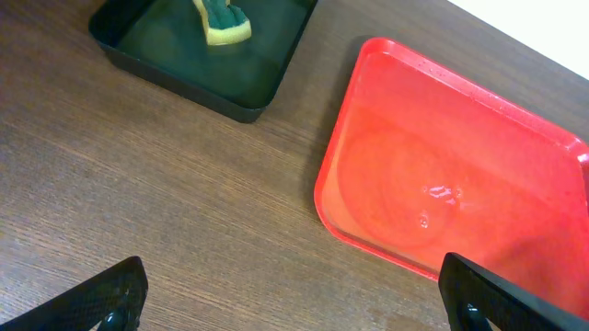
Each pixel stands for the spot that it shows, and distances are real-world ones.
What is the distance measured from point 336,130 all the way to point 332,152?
2.7 cm

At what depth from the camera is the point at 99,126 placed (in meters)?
0.286

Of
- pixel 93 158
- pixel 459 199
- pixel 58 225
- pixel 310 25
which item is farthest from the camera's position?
pixel 310 25

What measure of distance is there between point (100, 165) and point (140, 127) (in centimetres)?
5.1

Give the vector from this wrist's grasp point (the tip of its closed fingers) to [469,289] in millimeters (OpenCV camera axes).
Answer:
(48, -1, -16)

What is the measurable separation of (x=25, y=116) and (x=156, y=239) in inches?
6.55

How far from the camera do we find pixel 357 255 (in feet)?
1.027

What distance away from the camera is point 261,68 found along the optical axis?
0.361 meters

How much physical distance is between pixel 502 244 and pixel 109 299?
1.410 ft

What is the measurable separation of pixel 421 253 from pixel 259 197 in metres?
0.191

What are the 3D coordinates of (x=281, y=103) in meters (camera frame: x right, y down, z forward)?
(-0.017, -0.074, 0.354)

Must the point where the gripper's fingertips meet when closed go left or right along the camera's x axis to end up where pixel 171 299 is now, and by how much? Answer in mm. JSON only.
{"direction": "left", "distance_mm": 104}

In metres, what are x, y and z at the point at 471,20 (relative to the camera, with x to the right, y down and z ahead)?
(0.317, -0.263, 0.532)

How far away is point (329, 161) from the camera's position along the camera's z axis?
1.092ft

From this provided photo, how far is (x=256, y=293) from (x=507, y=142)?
16.39 inches

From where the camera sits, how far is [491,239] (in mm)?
367

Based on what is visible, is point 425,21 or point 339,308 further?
point 425,21

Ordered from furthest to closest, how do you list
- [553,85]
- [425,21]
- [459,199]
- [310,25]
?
[553,85]
[425,21]
[310,25]
[459,199]

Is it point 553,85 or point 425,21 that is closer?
point 425,21

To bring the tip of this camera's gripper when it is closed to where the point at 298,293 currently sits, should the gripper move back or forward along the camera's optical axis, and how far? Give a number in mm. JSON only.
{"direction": "forward", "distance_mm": 188}

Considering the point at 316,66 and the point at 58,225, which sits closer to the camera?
the point at 58,225

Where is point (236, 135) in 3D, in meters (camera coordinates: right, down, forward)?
(-0.064, -0.033, 0.323)

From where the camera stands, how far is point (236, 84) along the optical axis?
0.344 meters

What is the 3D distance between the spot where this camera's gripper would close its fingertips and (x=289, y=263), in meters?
0.205

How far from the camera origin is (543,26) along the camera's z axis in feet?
1.713

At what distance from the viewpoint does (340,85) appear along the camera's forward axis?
0.390 meters

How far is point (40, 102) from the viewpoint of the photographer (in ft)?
0.915
